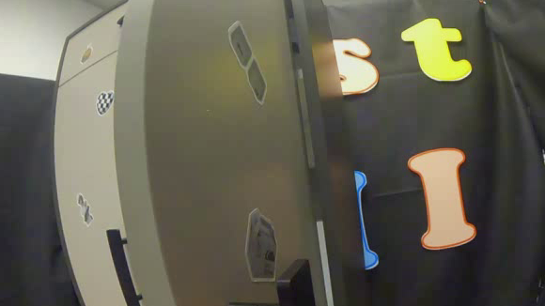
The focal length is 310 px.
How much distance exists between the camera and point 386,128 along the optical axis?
795 millimetres

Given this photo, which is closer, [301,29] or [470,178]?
[301,29]

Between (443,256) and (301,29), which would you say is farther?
(443,256)

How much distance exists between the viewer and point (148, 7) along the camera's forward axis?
102 millimetres

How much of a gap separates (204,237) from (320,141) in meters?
0.203

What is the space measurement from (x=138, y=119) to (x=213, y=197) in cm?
5.1

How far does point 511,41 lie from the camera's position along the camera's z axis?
2.113 feet

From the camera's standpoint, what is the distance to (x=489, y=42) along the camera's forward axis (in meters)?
0.745

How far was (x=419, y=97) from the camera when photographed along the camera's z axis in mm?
785

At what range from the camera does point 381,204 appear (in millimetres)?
759

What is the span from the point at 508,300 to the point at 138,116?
1.005m

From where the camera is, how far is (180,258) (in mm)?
95

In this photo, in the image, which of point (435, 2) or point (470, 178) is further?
point (435, 2)

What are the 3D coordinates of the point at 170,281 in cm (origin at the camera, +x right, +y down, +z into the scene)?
(-3.5, 4.6, 8.7)

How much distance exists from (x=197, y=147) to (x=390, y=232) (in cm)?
74.9

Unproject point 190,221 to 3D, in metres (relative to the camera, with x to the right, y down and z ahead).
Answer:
(-0.031, 0.028, 0.106)

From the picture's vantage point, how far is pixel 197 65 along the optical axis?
131 millimetres

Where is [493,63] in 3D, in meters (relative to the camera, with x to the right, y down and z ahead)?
(0.668, -0.366, 0.731)

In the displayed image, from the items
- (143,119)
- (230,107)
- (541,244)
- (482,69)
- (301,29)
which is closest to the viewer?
(143,119)

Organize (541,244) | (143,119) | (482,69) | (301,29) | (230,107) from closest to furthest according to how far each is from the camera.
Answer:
1. (143,119)
2. (230,107)
3. (301,29)
4. (541,244)
5. (482,69)

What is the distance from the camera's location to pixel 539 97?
0.569 metres

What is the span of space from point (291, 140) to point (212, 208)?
0.479 ft

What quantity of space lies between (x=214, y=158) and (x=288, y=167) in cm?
11.0
